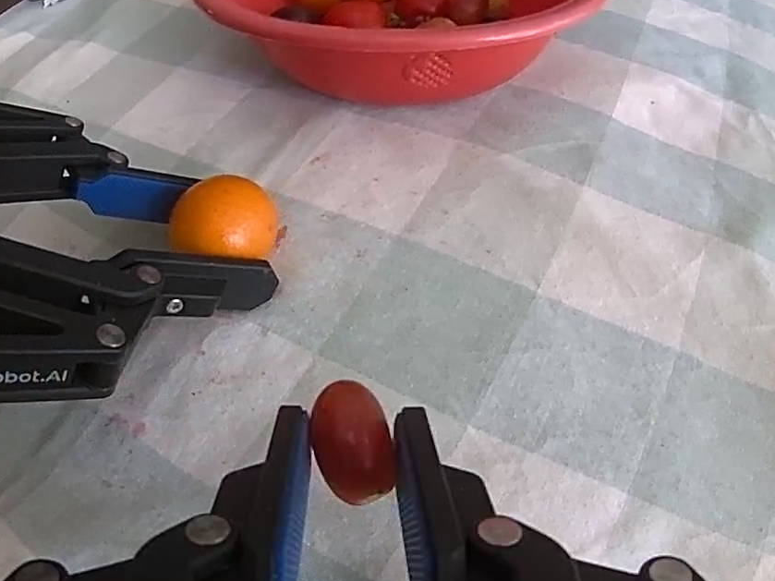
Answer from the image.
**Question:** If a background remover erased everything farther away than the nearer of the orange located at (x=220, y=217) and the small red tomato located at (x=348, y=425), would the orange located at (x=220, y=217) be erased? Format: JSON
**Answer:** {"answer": "yes"}

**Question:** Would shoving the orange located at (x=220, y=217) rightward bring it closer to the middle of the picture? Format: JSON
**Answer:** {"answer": "yes"}

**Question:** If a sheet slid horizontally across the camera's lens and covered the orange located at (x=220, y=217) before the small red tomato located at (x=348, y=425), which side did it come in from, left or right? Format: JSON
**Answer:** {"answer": "left"}

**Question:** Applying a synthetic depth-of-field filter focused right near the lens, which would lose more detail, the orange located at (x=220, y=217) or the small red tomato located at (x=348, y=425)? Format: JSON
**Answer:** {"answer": "the orange"}

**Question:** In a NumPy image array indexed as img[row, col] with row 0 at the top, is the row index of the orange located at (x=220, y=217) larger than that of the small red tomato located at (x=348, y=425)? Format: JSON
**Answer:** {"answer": "no"}

